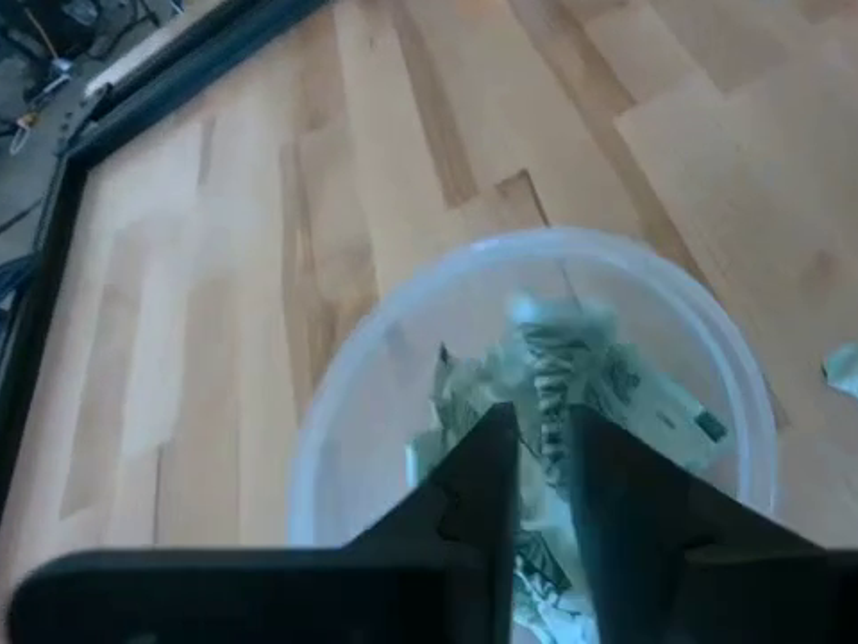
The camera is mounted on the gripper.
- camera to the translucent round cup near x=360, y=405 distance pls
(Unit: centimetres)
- 14.8 cm
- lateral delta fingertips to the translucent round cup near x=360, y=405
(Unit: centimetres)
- Left: 4.3 cm
